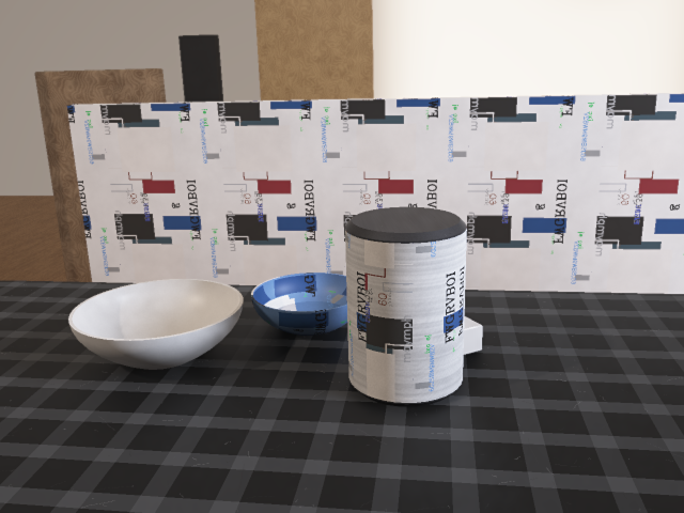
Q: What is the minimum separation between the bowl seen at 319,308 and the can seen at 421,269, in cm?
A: 4.0
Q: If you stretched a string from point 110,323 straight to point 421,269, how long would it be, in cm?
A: 25.7
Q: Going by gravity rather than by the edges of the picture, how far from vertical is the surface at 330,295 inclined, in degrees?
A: 42
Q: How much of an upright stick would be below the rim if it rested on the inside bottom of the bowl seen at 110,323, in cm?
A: 3.5
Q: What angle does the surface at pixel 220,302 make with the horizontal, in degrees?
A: 56
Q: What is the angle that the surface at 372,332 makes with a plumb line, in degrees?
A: 0
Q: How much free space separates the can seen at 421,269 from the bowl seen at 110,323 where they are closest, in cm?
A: 8.3
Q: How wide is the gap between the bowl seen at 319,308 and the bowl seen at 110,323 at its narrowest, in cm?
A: 1.2
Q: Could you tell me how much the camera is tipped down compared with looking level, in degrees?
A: 17
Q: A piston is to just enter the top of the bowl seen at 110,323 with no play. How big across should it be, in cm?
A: 11.6
